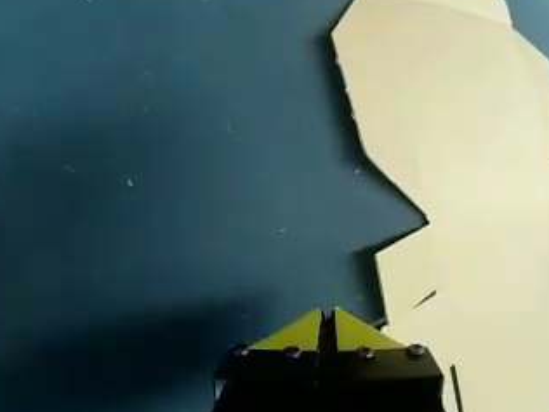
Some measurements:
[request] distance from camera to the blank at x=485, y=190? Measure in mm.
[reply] 206 millimeters
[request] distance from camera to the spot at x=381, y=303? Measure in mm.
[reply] 166 millimeters
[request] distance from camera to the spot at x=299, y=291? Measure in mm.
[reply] 151 millimeters
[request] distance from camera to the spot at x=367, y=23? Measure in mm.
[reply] 184 millimeters
